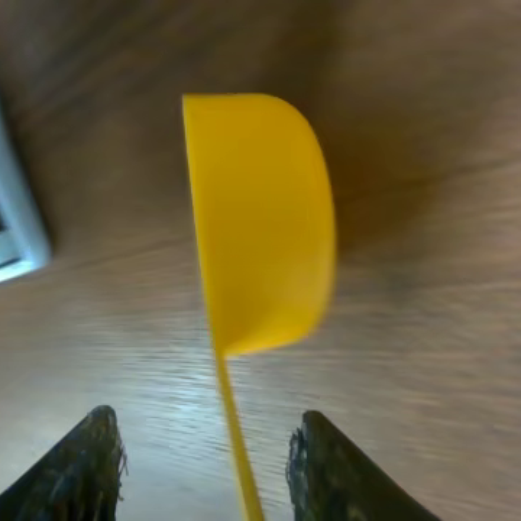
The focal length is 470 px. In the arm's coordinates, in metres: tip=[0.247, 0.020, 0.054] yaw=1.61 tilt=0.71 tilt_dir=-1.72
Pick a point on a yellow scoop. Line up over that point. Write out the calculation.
Yellow scoop: at (259, 175)
Spot straight below the gripper: (353, 323)
Offset right in the image ≈ -0.007 m
Offset up in the image ≈ 0.048 m
Image right, in the arm's axes = (cos(yaw), sin(yaw)) = (cos(1.61), sin(1.61)) = (-0.039, 0.999)
Image up, in the arm's axes = (-sin(yaw), cos(yaw)) = (-0.999, -0.039)
Move = offset right * image right + offset up * image up = -0.007 * (-0.039, 0.999) + 0.048 * (-0.999, -0.039) = (-0.048, -0.009) m
Target = tip + move = (0.247, 0.020) + (-0.048, -0.009) = (0.199, 0.011) m
Distance to move = sqrt((-0.048)^2 + (-0.009)^2) = 0.049 m
Already lined up (within 0.02 m)? 0.049 >= 0.02, so no
